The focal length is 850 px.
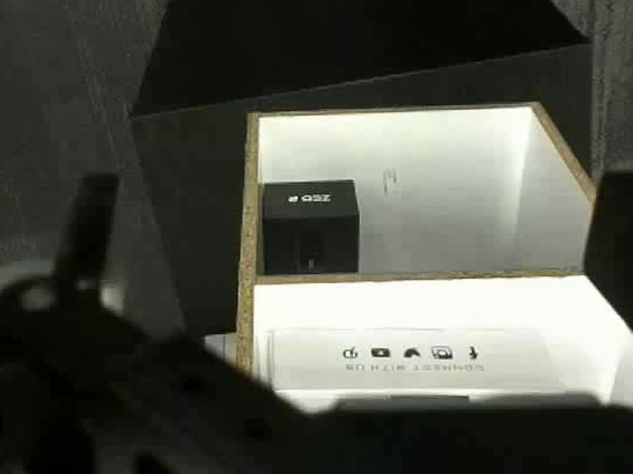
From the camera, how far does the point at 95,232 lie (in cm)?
12.9

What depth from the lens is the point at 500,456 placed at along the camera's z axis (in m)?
0.092

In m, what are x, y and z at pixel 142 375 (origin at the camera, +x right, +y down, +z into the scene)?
(-0.019, 0.015, 0.090)

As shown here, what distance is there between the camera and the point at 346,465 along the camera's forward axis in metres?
0.077

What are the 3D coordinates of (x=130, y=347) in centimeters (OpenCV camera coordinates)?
(-2.1, 1.3, 9.7)

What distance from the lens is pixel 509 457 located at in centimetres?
9.2

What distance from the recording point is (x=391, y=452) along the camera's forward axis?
7.9cm

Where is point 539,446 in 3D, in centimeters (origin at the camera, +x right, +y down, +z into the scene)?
(2.3, 2.2, 9.4)

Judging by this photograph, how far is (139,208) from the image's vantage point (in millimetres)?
1530

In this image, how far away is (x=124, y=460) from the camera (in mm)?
98

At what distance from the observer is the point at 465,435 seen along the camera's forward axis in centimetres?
9.5

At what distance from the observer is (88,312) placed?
0.355 ft
